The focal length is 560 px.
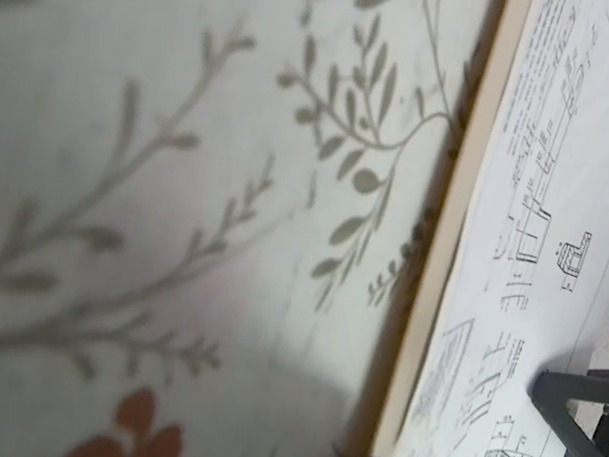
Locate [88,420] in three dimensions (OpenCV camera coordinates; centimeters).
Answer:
(-1.7, 1.4, 4.7)

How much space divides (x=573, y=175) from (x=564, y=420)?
120 mm

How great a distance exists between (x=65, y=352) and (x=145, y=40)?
0.022 meters

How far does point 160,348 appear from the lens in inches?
2.00

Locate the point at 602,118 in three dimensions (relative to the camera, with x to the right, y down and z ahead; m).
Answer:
(0.113, -0.039, 0.196)

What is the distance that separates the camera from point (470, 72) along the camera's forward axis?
0.095 m

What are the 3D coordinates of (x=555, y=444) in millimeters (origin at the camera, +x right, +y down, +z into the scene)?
(128, 102, 280)

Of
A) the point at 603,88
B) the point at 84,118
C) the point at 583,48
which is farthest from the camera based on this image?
the point at 603,88

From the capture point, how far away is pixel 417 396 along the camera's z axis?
0.117m

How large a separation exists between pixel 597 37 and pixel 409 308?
113 millimetres

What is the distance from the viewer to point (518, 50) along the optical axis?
0.352ft

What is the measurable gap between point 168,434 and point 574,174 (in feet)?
0.569

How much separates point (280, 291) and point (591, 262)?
217mm

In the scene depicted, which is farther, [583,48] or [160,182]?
[583,48]

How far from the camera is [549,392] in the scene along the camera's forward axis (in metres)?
0.245

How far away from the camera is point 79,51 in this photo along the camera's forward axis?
35mm

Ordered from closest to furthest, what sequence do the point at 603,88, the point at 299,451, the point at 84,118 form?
the point at 84,118 → the point at 299,451 → the point at 603,88

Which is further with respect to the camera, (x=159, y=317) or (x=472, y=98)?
(x=472, y=98)

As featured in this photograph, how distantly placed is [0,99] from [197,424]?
0.124 ft

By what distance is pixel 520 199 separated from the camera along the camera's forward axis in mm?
143

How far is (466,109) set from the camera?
9.9 cm

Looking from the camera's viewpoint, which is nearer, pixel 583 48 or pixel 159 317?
pixel 159 317

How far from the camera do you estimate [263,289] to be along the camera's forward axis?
62 millimetres
